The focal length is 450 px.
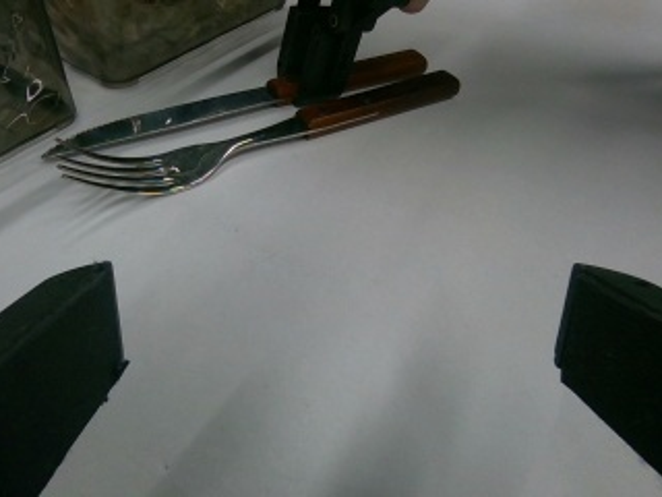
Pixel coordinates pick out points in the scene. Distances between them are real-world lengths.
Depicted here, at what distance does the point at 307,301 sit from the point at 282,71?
0.132 m

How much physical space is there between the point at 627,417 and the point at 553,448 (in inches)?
2.78

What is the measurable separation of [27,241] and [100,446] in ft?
0.264

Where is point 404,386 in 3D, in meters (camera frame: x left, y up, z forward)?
(-0.022, -0.043, 0.141)

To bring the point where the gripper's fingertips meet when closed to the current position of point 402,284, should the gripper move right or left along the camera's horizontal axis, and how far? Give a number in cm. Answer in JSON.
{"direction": "right", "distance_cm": 2.5}

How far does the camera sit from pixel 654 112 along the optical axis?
28.1 centimetres

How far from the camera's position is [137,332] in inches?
5.39

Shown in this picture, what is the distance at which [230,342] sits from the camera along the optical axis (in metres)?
0.140

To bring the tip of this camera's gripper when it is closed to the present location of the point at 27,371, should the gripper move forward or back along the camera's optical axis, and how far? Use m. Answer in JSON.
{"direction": "back", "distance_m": 0.056}

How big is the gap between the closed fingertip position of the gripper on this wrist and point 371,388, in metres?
0.045

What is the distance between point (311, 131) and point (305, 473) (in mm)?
145

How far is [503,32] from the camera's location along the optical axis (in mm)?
324

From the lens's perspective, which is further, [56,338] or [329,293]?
[329,293]

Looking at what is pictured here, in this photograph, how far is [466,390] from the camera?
14.4 centimetres

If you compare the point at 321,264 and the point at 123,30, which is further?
the point at 123,30

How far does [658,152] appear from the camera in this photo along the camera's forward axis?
0.252m

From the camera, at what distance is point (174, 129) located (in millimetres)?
201

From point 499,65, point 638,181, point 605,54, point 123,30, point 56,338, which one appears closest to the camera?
point 56,338

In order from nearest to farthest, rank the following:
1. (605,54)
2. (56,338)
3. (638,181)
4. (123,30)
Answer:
(56,338), (123,30), (638,181), (605,54)

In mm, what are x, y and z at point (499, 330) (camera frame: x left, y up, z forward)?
(-58, -29, 161)

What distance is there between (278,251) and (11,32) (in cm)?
12.5

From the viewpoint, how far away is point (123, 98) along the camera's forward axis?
0.210m

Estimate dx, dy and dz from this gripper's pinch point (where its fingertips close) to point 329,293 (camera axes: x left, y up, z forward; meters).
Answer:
(0.002, -0.008, 0.045)

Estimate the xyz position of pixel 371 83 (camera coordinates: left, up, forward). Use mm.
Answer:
(-21, 89, 245)

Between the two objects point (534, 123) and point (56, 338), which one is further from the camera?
point (534, 123)

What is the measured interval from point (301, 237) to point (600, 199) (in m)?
0.146

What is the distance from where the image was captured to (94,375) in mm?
74
